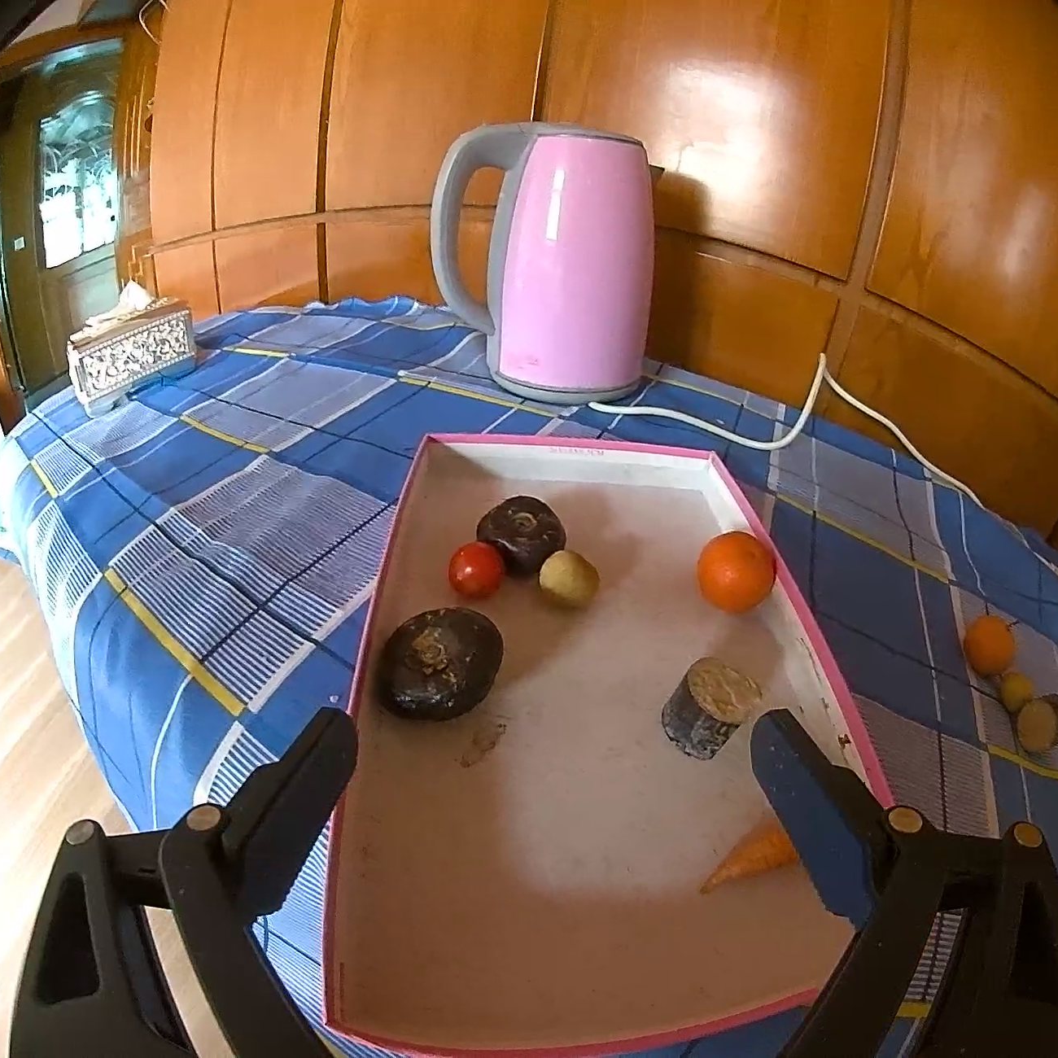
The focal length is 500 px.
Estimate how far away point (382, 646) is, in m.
0.190
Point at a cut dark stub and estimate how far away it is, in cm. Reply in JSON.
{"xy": [711, 706], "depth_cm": 17.1}
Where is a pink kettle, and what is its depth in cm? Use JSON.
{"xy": [569, 269], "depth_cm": 34.2}
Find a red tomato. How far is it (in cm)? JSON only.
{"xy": [477, 568], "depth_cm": 22.3}
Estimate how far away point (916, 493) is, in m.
0.392
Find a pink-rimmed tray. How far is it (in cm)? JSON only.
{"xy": [611, 651], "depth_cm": 21.9}
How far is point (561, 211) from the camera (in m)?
0.313
